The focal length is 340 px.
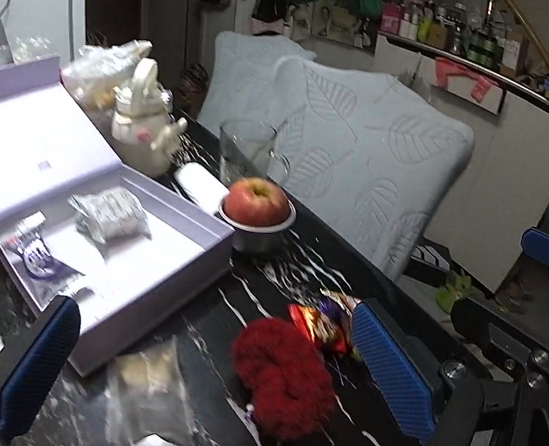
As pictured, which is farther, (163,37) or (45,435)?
(163,37)

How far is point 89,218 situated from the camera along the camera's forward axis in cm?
36.9

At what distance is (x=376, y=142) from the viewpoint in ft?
1.922

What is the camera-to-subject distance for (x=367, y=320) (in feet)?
0.345

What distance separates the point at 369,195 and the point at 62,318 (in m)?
0.560

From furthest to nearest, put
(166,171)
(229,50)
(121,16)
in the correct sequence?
(121,16) → (229,50) → (166,171)

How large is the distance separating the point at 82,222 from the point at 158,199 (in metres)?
0.111

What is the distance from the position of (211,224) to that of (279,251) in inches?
4.13

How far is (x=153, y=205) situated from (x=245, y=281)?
0.173 m

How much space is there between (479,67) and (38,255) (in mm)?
1690

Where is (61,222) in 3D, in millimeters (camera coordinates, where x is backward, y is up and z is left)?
(-397, -3, 292)

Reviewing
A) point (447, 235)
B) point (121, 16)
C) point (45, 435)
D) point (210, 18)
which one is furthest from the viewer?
point (121, 16)

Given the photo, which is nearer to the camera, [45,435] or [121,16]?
[45,435]

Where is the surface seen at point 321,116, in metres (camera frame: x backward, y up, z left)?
(-0.647, 0.210, -0.100)

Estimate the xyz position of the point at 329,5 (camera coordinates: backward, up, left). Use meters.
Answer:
(-2.119, 1.606, -0.483)

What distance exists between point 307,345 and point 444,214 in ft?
5.295

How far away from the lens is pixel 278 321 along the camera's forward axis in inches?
10.61

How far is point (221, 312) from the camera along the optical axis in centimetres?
35.2

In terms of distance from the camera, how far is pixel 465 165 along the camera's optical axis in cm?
46.9

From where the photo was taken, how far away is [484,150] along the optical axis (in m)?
1.326

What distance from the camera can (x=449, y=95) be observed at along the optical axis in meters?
1.371

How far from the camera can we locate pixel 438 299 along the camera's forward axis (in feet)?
4.763

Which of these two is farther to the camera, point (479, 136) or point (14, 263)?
point (479, 136)
